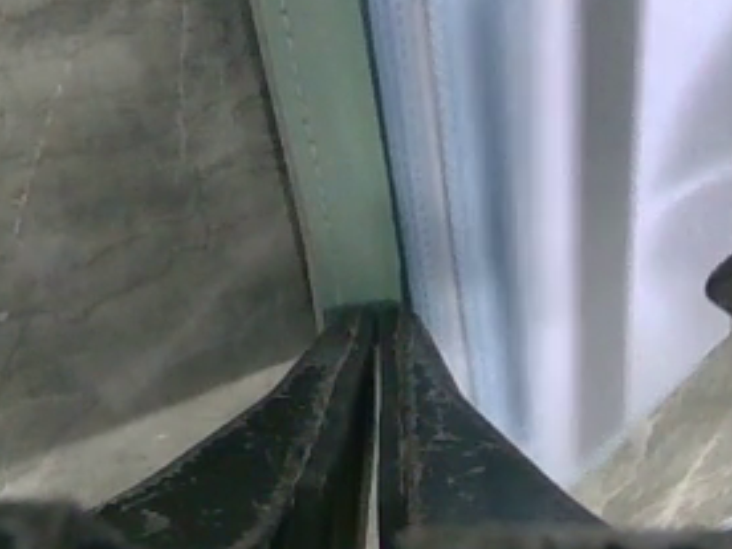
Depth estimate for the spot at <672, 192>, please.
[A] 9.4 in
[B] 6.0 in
B
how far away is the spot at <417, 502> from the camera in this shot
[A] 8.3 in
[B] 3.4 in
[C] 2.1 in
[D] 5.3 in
B
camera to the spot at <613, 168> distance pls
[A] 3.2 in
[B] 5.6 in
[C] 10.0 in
B
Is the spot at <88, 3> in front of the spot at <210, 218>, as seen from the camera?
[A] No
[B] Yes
B
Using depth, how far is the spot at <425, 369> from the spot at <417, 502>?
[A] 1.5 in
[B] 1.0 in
A
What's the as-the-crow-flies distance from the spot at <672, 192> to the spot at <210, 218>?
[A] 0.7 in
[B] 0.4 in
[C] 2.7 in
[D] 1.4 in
C
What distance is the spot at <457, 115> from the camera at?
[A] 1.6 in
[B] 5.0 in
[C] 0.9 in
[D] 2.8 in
B
